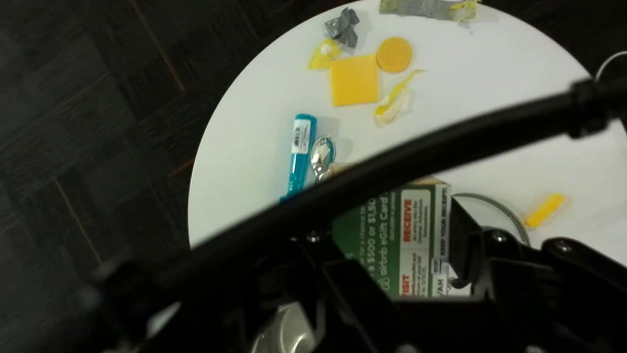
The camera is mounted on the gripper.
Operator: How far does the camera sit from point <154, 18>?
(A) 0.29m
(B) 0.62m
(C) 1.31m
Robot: (C)
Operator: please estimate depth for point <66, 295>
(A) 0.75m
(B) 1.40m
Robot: (B)
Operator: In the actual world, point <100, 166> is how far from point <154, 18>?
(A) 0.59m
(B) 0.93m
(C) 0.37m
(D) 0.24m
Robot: (A)
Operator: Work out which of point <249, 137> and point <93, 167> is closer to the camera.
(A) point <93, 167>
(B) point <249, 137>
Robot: (B)
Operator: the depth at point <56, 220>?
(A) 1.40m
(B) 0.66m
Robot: (A)
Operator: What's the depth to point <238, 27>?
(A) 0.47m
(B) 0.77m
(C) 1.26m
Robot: (C)
